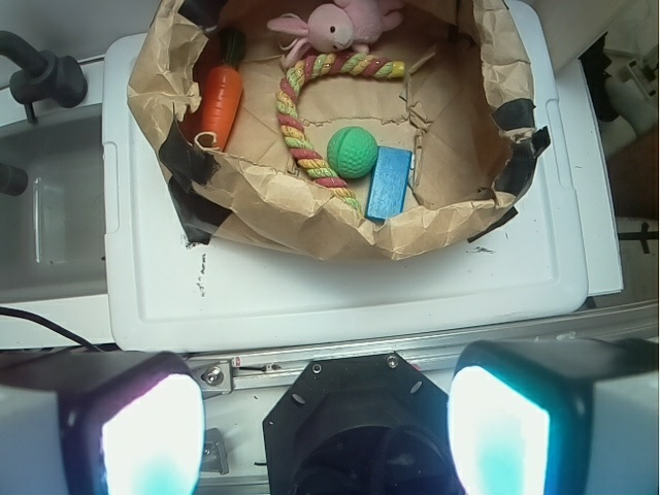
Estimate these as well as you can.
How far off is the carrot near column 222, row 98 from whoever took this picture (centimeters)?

28.7 centimeters

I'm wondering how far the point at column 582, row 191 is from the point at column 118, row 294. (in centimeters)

44.0 centimeters

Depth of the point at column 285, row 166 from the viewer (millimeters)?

297 millimeters

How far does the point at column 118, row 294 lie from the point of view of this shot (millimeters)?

302 millimeters

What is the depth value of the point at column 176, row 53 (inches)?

8.4 inches

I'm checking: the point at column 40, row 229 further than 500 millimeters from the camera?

No

